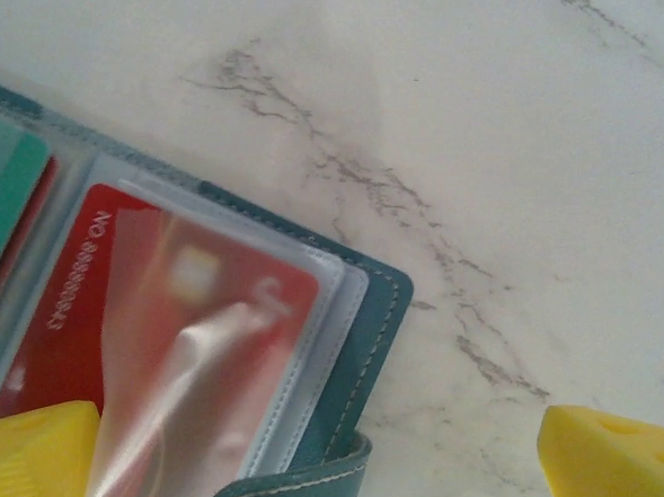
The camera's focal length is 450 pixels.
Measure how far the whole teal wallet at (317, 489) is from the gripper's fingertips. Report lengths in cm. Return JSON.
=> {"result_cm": 1.2}
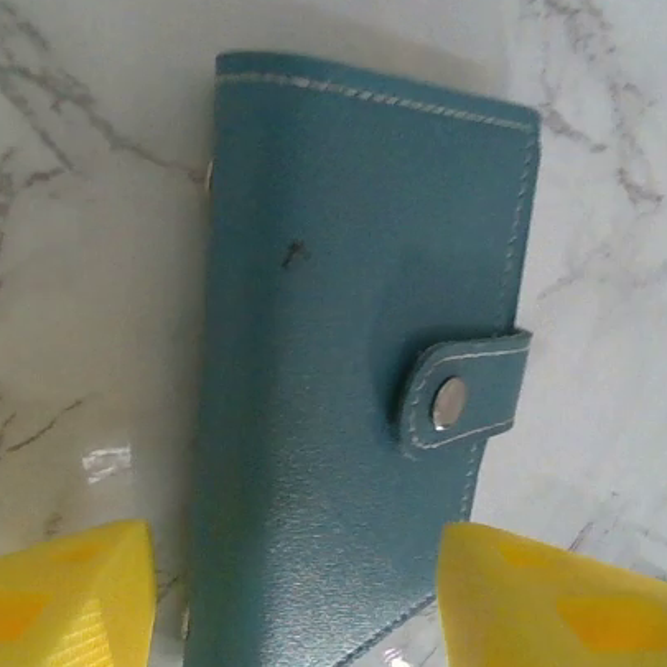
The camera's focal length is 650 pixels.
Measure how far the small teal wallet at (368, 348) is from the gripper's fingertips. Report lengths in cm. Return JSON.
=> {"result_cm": 3.3}
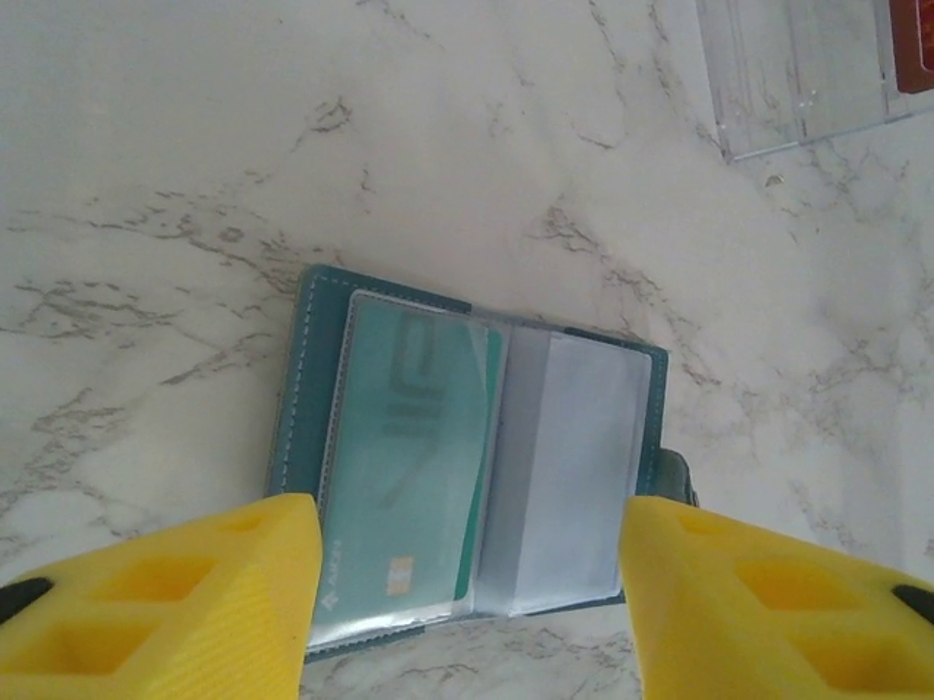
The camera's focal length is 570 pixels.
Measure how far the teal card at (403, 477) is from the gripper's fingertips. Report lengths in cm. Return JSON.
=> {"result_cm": 6.8}
